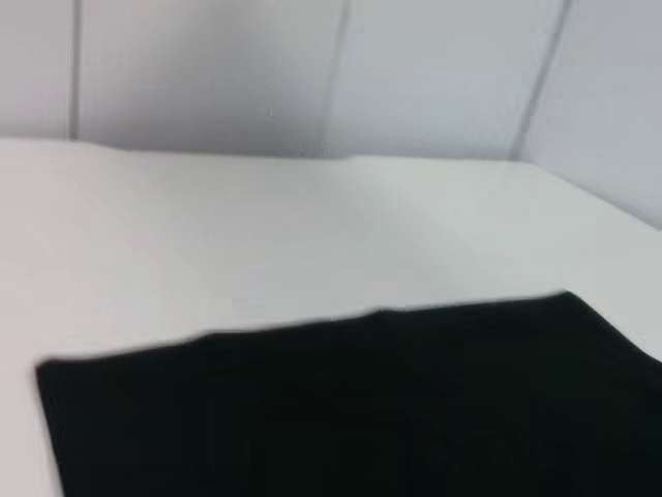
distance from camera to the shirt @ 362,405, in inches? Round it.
17 inches

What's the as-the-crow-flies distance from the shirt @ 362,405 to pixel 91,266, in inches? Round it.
10 inches

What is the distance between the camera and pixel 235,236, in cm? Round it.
61 centimeters

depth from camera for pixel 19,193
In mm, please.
594 millimeters

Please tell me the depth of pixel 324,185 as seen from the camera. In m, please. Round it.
0.79 meters

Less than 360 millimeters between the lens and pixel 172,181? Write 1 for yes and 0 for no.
0

